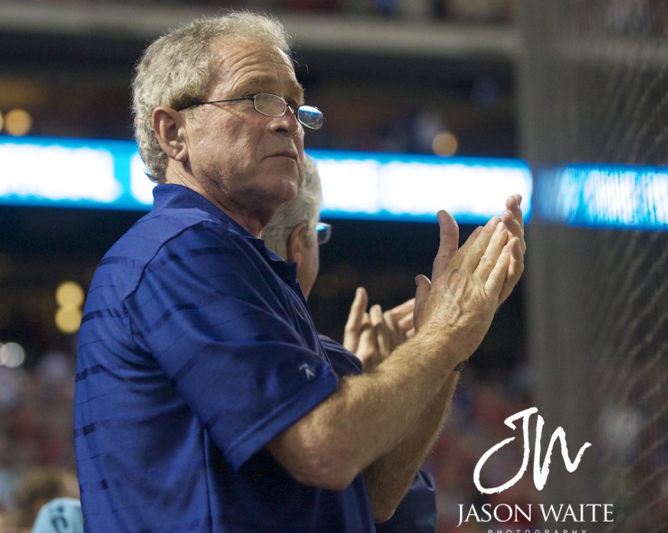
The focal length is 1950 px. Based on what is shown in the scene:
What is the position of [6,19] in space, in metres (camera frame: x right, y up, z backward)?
(-4.83, 3.64, -28.72)

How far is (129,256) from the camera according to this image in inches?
126

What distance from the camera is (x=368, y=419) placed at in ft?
9.61

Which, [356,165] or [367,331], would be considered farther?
[356,165]

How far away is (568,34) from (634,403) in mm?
1488

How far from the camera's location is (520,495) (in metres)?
18.5

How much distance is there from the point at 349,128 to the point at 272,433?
104 feet

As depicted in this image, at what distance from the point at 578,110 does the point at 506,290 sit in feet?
11.7

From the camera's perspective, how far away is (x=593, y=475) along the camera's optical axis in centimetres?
640

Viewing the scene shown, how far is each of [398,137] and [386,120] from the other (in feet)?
20.2

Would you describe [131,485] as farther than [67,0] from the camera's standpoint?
No

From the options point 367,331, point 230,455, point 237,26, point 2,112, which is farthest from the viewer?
point 2,112

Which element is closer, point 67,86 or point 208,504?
point 208,504

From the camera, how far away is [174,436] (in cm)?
304

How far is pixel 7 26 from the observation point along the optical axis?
2885cm

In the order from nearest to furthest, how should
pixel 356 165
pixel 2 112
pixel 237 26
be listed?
pixel 237 26, pixel 356 165, pixel 2 112

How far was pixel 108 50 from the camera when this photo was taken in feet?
97.6

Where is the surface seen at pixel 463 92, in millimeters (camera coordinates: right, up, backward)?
(2366, 3163, -35471)

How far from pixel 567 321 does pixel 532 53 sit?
3.87ft

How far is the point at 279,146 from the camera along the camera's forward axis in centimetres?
366

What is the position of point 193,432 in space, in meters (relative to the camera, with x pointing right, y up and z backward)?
(-0.22, -0.26, -3.02)

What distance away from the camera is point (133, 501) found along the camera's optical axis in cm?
301

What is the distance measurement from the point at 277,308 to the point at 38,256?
2774 centimetres
